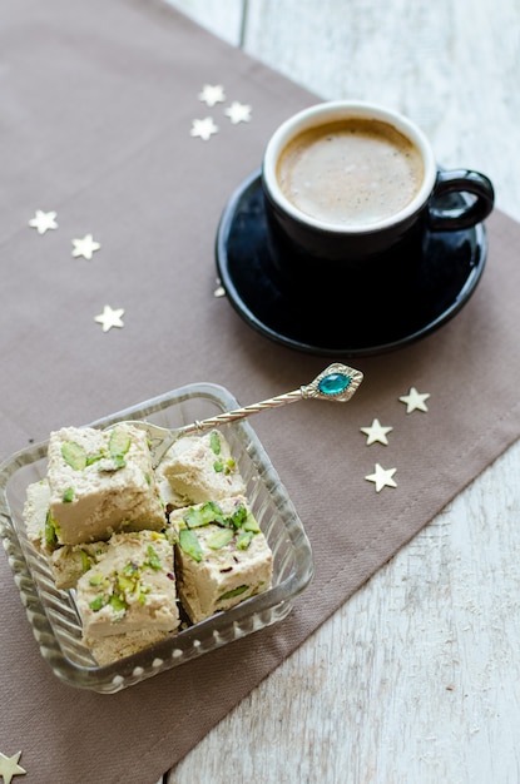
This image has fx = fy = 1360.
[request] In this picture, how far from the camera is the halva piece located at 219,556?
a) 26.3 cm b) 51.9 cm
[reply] b)
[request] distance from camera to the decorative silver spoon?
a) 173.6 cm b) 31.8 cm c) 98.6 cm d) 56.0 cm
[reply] d)
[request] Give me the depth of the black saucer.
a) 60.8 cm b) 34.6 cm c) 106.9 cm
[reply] a)
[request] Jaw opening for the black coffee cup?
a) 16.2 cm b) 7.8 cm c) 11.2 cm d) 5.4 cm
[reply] b)
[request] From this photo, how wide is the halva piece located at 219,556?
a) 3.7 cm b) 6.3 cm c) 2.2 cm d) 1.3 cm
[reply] a)
